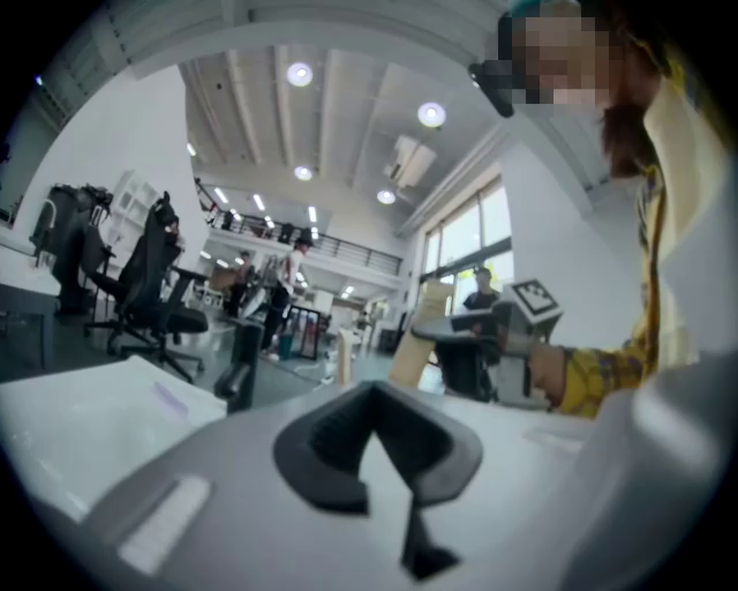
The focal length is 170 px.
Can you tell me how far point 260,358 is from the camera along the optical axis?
1.779m

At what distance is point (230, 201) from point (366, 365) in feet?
28.597

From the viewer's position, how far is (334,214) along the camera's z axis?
605.6cm

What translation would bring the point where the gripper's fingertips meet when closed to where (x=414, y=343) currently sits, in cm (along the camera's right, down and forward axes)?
(5.1, 0.9, 11.3)

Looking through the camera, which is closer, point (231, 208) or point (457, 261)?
point (457, 261)

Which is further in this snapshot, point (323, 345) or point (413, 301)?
point (413, 301)

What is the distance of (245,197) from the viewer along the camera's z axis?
5740 mm

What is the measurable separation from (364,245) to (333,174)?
2.991m

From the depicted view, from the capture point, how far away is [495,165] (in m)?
2.615

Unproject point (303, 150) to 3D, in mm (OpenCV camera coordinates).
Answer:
(-2242, -4935, 4628)

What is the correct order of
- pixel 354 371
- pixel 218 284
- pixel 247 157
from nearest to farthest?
pixel 354 371 → pixel 247 157 → pixel 218 284

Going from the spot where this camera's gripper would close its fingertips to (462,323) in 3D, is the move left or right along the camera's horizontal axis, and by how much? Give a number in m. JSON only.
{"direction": "right", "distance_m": 0.100}

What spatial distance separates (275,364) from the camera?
1.755m

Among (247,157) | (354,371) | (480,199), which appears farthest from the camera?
(247,157)

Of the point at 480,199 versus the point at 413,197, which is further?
the point at 413,197

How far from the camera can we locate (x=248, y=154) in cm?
436.8

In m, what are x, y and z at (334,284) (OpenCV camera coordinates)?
(-1.580, -0.536, 7.653)

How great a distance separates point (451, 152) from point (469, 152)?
97.4cm

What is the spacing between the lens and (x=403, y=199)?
5850mm

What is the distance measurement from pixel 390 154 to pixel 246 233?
5563 millimetres

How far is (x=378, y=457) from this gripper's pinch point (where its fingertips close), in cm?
23.4

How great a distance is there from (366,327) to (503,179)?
584.3 centimetres

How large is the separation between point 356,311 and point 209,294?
653.3cm

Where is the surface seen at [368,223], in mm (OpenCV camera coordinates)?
(-70, -2812, 6357)

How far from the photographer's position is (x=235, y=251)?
538.4 cm

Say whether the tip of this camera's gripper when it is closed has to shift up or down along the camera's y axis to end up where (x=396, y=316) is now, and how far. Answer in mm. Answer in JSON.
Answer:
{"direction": "down", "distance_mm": 658}

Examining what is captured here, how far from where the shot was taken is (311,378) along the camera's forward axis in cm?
168.1
